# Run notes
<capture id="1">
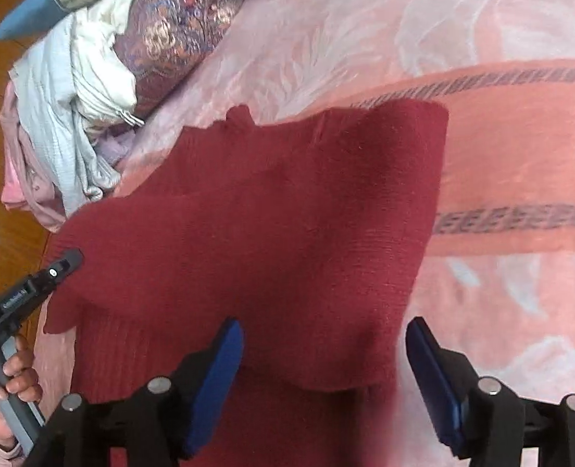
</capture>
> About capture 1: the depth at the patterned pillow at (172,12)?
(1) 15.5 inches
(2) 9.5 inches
1
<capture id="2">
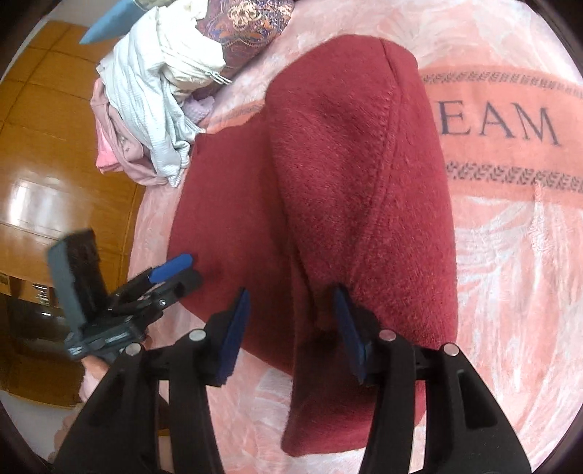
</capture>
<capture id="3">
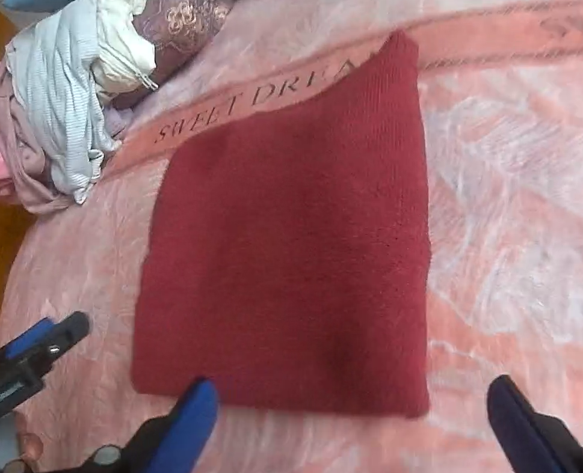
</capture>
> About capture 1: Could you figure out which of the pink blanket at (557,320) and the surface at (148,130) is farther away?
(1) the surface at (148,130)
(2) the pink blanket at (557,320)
1
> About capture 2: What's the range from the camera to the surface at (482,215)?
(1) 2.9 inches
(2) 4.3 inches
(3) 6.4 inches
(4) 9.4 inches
2
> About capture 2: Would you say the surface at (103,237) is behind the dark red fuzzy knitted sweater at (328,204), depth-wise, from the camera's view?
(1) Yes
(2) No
1
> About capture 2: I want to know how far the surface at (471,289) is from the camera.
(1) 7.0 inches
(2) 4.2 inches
2
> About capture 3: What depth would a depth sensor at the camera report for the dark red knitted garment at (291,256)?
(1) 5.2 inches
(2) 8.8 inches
2
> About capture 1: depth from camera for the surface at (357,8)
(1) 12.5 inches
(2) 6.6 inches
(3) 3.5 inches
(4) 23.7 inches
1
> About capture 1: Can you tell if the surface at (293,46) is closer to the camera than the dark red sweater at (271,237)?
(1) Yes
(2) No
2
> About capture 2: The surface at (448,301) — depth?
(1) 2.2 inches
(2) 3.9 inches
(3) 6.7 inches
2
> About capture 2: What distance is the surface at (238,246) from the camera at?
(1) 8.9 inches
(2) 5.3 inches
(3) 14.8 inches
1
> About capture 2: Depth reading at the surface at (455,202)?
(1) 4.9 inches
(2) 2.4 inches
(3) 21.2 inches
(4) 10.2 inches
1
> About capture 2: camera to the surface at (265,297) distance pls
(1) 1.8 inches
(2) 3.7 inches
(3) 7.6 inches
3
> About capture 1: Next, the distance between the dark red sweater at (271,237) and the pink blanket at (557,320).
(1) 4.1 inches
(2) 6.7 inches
2
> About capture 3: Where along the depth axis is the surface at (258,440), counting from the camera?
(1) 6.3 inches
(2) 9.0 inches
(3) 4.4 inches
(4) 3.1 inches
2
